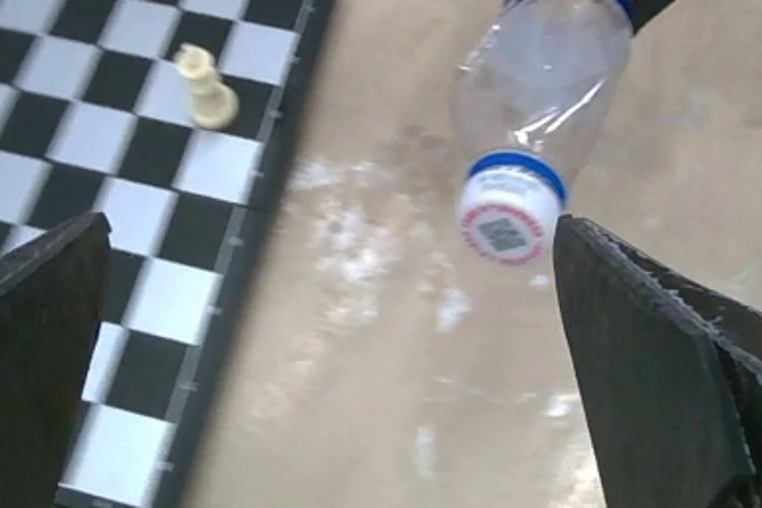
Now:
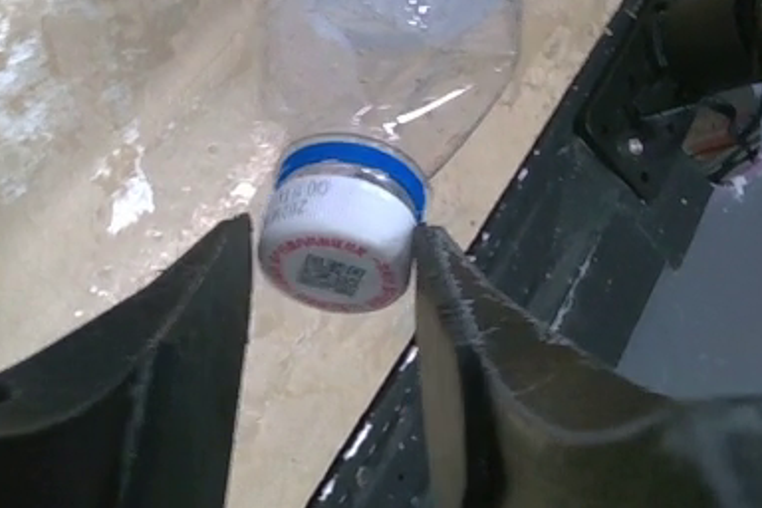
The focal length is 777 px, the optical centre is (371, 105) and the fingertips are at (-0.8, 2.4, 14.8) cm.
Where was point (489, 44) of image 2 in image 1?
[593, 70]
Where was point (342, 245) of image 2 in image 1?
[495, 207]
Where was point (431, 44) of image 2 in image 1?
[558, 85]
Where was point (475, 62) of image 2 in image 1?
[588, 84]
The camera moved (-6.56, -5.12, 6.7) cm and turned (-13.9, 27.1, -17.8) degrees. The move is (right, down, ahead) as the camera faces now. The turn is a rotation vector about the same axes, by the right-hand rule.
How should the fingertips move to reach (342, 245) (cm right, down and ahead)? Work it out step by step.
Same point in image 1: (495, 207)
Lens distortion: small
Corrected for the turn = (495, 207) rotated by (13.9, -27.1, 17.8) degrees = (114, -8)
Parallax in y = -8 - 245 = -253 px
Pixels from centre = -8 - 105 = -113 px
Depth = (focal length × move down - pixels from centre × move ahead) / parallax = (777 × (-5.12) - (-113) × 6.7) / (-253) = (-3978.24 - (-757.1)) / (-253) = -3221.14 / (-253) = 12.7 cm
Right of the camera = (x - centre x) × depth / focal length = (342 - 371) × 12.7 / 777 = -0.5 cm
Down from the camera = (y - centre y) × depth / focal length = (245 - 105) × 12.7 / 777 = 2.3 cm
From the fingertips = (right, down, depth) - fingertips = (-0.5, 2.3, 12.7) - (-0.8, 2.4, 14.8) = (0.3, -0.1, -2.1) cm
Would closing now pinch that exact spot? maybe
